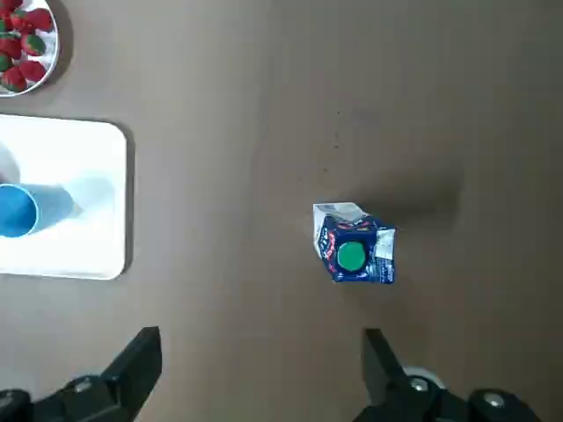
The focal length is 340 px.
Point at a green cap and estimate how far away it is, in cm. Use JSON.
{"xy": [351, 257], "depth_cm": 40.5}
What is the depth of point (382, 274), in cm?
40.7
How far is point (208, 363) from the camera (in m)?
0.62
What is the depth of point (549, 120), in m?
0.58
